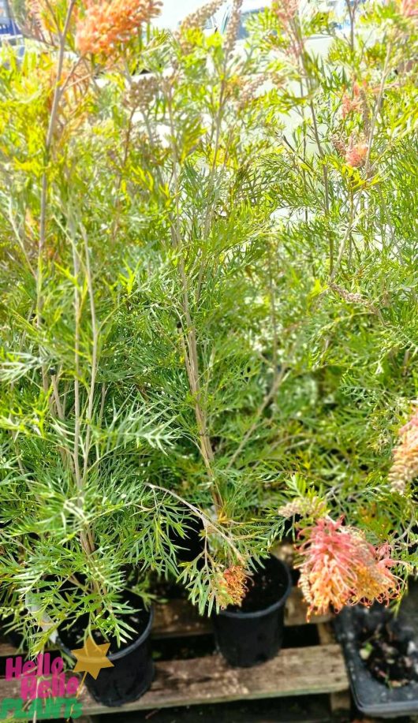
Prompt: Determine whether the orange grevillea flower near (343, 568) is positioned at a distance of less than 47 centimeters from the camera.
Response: no

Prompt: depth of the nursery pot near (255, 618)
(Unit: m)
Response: 1.625 meters, roughly.

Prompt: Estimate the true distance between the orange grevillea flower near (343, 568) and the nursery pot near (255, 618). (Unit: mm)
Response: Best guess: 537 millimeters.

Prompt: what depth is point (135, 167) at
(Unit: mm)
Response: The camera is 1239 millimeters from point (135, 167).

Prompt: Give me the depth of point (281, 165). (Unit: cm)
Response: Roughly 149.6 centimeters.

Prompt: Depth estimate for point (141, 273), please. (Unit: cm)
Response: Estimated at 132.1 centimeters.

